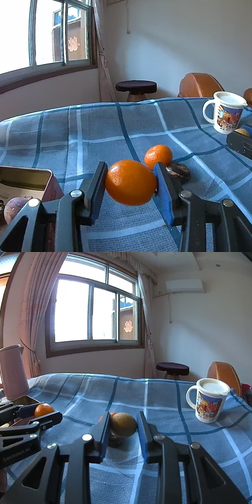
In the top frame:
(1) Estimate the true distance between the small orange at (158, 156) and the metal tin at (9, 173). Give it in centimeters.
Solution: Approx. 25.1 centimeters.
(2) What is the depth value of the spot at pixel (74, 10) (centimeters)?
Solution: Approx. 152.1 centimeters.
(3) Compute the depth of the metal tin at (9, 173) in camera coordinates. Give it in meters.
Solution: Approx. 0.176 meters.
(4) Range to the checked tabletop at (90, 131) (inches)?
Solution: Approx. 13.1 inches.
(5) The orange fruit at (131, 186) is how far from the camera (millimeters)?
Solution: Approx. 92 millimeters.
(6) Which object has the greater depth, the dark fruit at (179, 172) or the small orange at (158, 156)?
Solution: The small orange.
